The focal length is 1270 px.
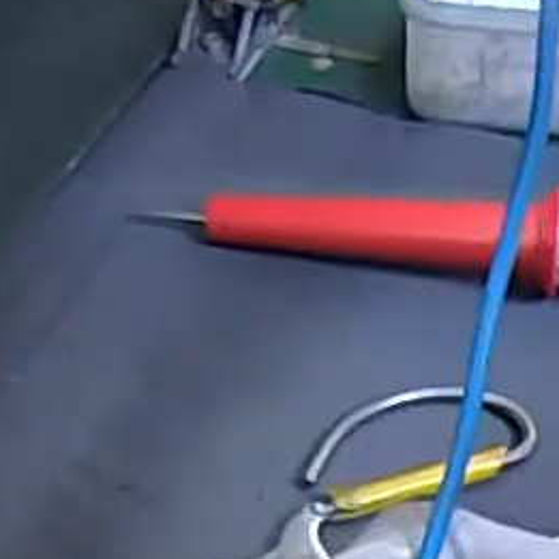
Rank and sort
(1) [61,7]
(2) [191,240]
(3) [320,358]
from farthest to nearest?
1. (1) [61,7]
2. (2) [191,240]
3. (3) [320,358]

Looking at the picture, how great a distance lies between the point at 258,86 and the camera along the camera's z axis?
2.169 feet

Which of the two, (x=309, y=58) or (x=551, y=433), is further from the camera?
(x=309, y=58)

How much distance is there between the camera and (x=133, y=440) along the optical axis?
0.467 metres

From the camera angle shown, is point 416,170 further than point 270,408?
Yes

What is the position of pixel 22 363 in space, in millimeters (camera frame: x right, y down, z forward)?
(-101, 33, 497)

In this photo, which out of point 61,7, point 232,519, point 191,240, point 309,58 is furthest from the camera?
point 61,7

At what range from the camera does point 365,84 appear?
0.674 metres

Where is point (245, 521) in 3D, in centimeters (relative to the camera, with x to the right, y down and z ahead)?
(-1.2, 8.5, 44.0)

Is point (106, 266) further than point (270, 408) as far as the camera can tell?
Yes

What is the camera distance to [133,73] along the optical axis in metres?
0.714

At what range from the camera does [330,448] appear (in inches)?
18.21

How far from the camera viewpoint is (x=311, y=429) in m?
0.471

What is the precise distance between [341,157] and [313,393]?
0.174 metres

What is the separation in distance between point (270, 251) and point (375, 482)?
0.483ft

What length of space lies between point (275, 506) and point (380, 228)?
0.144 m

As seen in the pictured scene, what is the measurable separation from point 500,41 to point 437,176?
7.1cm

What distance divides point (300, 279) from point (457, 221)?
72mm

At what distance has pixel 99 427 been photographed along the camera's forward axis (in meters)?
0.471

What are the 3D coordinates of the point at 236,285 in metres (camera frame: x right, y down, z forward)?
(-0.018, 0.003, 0.539)

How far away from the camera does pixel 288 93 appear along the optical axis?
65.1 centimetres

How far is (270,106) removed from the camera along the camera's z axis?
643mm
